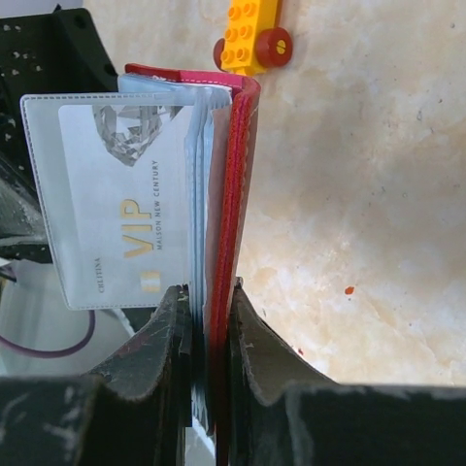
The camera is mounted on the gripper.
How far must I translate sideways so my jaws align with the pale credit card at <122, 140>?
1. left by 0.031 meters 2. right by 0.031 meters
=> 1
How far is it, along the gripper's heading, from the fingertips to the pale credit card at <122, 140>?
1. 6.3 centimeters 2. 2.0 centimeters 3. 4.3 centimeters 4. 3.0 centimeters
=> 3
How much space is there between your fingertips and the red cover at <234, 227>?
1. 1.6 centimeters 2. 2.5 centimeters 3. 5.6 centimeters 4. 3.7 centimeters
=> 3
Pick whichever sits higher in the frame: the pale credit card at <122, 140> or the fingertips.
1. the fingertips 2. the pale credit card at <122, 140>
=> 2
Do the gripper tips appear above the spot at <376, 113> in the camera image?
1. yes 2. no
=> 2
